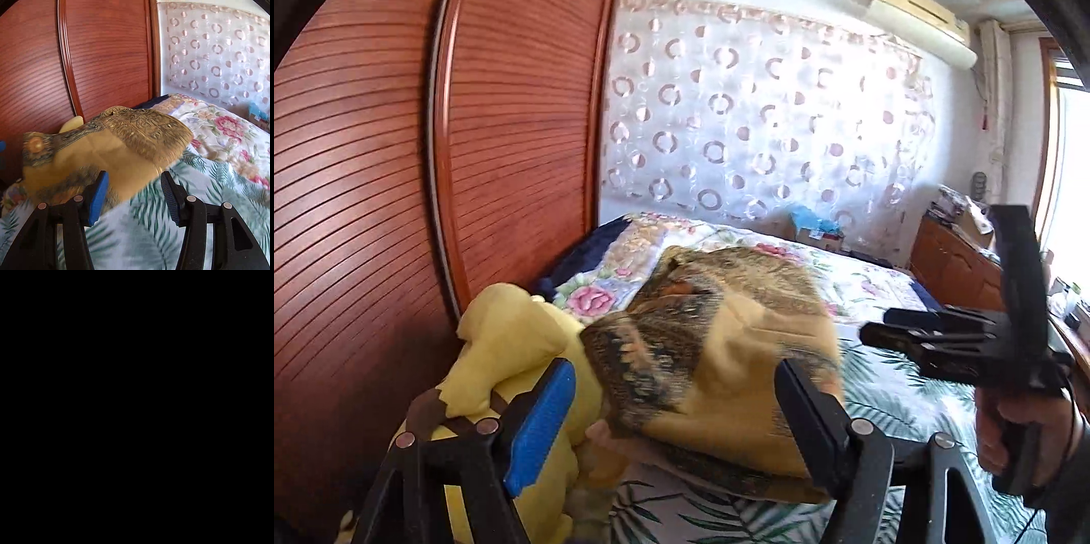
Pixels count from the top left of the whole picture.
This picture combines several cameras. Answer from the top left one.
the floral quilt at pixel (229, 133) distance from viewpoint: 23.9in.
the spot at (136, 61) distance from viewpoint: 30.3in.
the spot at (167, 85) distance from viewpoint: 67.2in.
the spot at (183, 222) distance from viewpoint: 2.3in.
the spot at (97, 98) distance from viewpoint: 26.9in.
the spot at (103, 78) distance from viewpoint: 25.8in.
